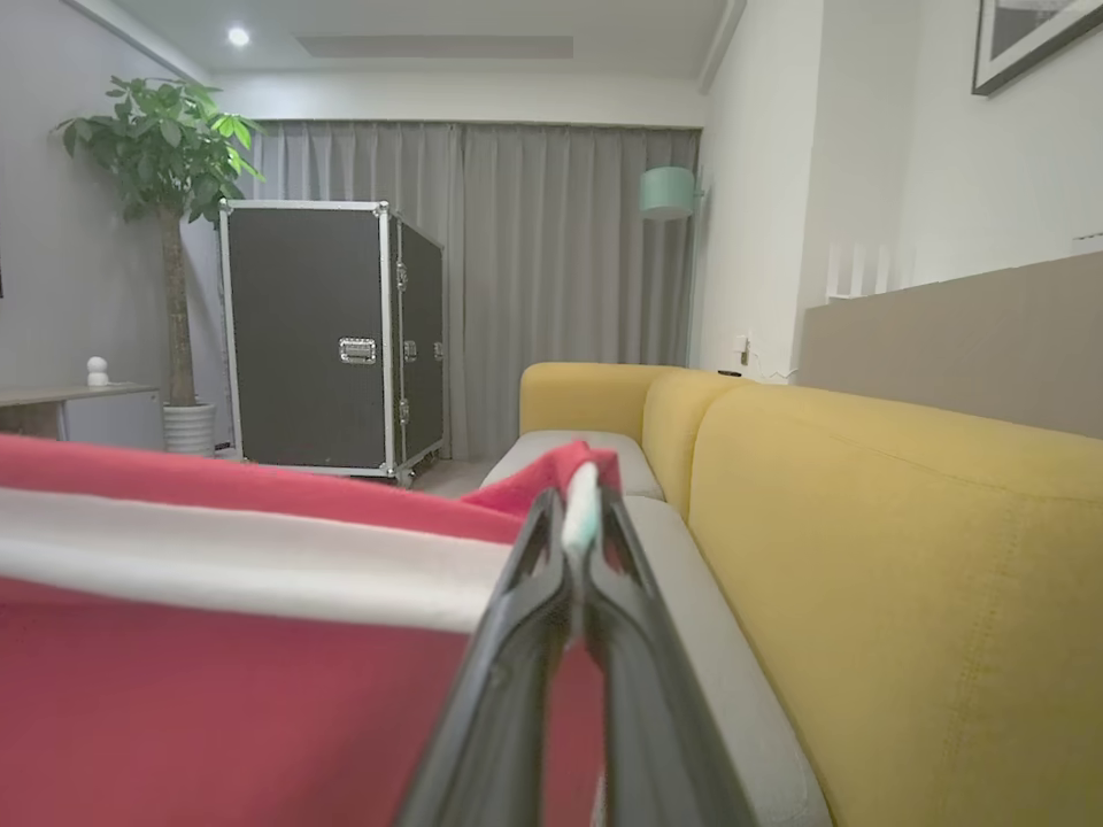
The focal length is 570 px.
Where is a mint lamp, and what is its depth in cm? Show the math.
Location: (669, 190)
Opposite edges: (638, 192), (697, 195)
Span in pixels = sqrt((697 - 638)^2 + (195 - 192)^2) = 59 px
True span: about 29.4 cm
Distance = focal length * true span / span in pixels = 570 * 29.4 / 59 = 284.0 cm
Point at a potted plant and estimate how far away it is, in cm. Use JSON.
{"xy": [163, 151], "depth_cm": 261.0}
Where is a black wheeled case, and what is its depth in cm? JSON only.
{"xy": [330, 334], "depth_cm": 242.0}
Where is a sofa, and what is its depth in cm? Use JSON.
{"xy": [985, 551], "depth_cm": 43.6}
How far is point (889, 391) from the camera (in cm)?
113.4
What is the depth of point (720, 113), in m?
2.776
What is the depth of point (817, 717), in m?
0.623
